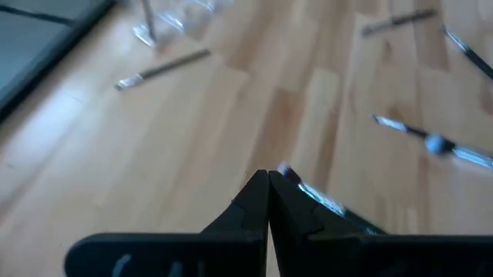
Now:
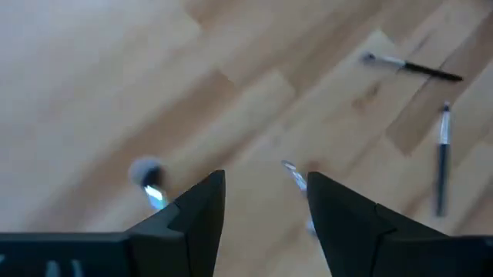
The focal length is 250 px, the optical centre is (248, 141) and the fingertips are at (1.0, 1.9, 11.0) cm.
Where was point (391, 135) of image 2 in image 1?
[425, 63]
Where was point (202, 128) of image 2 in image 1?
[298, 127]
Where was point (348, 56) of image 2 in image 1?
[353, 36]
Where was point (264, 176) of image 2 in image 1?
[367, 135]
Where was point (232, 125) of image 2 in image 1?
[317, 115]
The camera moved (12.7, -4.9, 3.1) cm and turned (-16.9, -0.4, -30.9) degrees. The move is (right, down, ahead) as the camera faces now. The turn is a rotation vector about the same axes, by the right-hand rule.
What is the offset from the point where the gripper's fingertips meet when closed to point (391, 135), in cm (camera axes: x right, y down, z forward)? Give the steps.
In image 1: (425, 63)
Lens distortion: small
With the camera's turn undone = (425, 63) rotated by (16.9, 0.4, 30.9) degrees = (479, 95)
Shift in x = 479 - 391 = 88 px
Pixels from centre = 479 - 248 = 231 px
Depth = (focal length × move right - pixels from centre × move ahead) / shift = (250 × 12.7 - 231 × 3.1) / 88 = (3175 - 716.1) / 88 = 2458.9 / 88 = 27.9 cm
Right of the camera ≈ 16.1 cm
Down from the camera ≈ -0.6 cm
Offset = (right, down, depth) - fingertips = (16.1, -0.6, 27.9) - (1.0, 1.9, 11.0) = (15.1, -2.5, 16.9) cm
Would closing now pinch that exact spot? no
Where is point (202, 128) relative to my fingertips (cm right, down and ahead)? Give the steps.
In image 1: (298, 127)
Lens distortion: small
With the camera's turn undone = (298, 127) rotated by (16.9, 0.4, 30.9) degrees = (322, 84)
Shift in x = 322 - 202 = 120 px
Pixels from centre = 322 - 248 = 74 px
Depth = (focal length × move right - pixels from centre × move ahead) / shift = (250 × 12.7 - 74 × 3.1) / 120 = (3175 - 229.4) / 120 = 2945.6 / 120 = 24.5 cm
Right of the camera = (x - centre x) × depth / focal length = (202 - 248) × 24.5 / 250 = -4.5 cm
Down from the camera = (y - centre y) × depth / focal length = (128 - 141) × 24.5 / 250 = -1.3 cm
Offset = (right, down, depth) - fingertips = (-4.5, -1.3, 24.5) - (1.0, 1.9, 11.0) = (-5.5, -3.2, 13.5) cm
Would closing now pinch that exact spot? no
